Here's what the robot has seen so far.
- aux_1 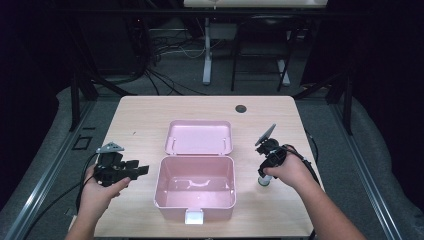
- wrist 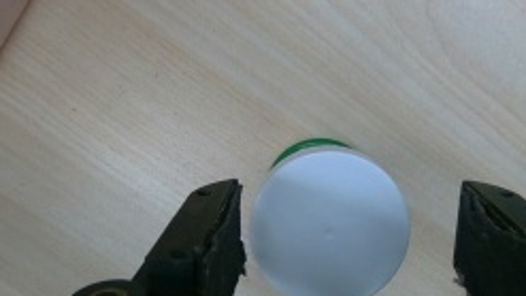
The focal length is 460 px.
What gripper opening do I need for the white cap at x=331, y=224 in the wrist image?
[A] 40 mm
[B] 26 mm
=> A
